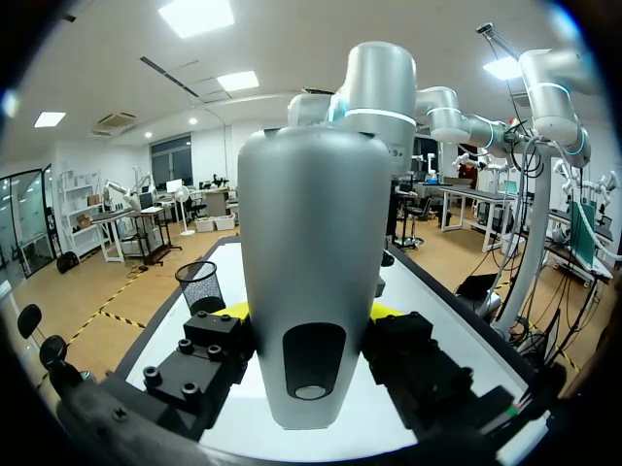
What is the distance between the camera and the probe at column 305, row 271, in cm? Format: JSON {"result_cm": 6.7}
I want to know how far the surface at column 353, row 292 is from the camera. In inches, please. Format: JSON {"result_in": 2.9}
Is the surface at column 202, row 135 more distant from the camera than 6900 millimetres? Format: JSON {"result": false}
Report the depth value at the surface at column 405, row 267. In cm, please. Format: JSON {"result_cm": 51.3}
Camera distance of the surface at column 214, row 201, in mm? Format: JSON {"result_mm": 3960}
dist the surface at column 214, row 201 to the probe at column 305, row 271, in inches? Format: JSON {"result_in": 174.0}
